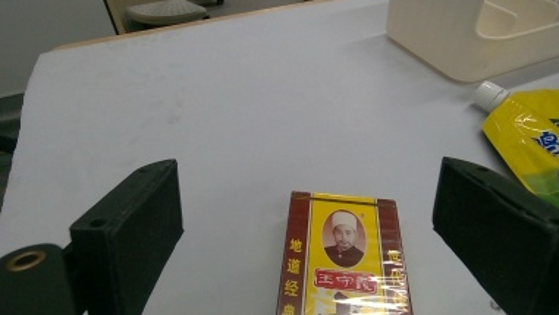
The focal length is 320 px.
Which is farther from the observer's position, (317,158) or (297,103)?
(297,103)

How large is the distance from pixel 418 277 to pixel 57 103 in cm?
31.8

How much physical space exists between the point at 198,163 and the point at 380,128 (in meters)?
0.145

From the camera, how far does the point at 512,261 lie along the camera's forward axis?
71 mm

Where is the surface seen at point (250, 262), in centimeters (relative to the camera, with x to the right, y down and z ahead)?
(-1.6, 5.9, 17.7)

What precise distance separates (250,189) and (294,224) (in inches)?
2.22

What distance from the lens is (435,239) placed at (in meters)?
0.187

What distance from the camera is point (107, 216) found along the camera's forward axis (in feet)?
0.216

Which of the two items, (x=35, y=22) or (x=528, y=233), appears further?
(x=35, y=22)

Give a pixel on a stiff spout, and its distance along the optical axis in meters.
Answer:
(490,95), 0.258 meters

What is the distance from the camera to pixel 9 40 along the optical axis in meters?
1.082

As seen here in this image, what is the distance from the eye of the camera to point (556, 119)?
0.254 m

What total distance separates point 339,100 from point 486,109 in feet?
0.394

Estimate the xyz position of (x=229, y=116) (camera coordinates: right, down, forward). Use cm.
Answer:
(-4.2, -3.5, 26.9)

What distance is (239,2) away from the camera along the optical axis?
2.028 m

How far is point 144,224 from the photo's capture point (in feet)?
0.242

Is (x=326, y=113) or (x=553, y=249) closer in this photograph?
(x=553, y=249)

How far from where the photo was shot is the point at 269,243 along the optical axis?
0.185 metres

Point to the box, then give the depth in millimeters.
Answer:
(344, 262), 152 millimeters
